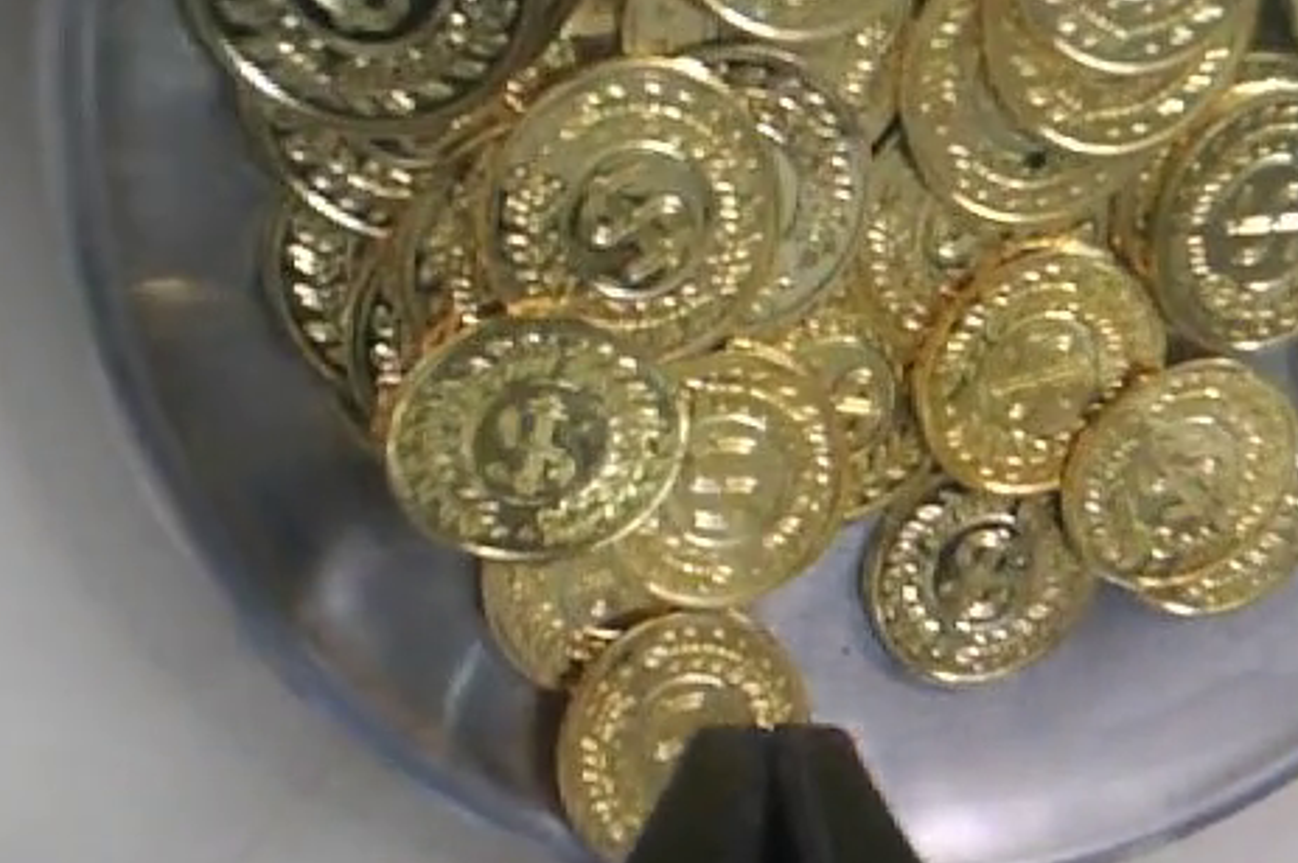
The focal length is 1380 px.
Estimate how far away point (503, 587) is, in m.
0.170
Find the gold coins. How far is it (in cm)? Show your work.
Position in the image: (1041, 360)
Opposite edges: (943, 469), (1114, 261)
Apparent size = sqrt((1114 - 943)^2 + (469 - 261)^2) = 269 px
Real size: about 3.4 cm
Distance = focal length * real size / apparent size = 1380 * 3.4 / 269 = 17.4 cm
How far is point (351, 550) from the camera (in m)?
0.162
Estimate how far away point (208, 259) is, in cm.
14.3
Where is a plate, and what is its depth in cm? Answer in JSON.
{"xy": [1195, 727], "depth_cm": 20.5}
